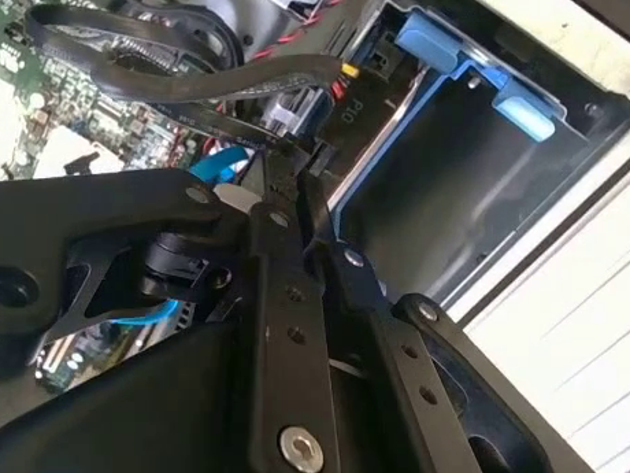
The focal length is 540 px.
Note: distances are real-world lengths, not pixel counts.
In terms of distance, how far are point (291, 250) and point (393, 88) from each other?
0.219ft

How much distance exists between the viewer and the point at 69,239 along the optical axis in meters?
0.079

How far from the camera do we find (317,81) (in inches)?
5.70

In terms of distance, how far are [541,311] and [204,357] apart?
33.3 cm

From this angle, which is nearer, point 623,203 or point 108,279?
point 108,279

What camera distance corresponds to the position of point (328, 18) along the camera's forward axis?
20.1cm

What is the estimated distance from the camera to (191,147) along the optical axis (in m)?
0.299

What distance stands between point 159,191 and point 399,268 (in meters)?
0.137

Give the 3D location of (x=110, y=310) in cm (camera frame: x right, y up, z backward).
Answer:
(-3.8, -1.4, -9.9)

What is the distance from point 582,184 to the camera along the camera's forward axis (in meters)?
0.146

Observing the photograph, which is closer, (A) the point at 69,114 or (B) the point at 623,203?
(A) the point at 69,114

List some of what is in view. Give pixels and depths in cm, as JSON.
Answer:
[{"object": "black connector", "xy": [347, 121], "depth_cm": 15.4}]

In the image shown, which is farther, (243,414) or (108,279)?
(108,279)

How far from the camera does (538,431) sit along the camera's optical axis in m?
0.096

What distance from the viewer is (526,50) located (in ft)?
0.448

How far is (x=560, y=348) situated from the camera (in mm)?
383

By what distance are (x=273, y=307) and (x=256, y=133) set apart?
83mm

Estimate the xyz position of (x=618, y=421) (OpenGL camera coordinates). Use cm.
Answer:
(21.6, -13.2, -41.2)
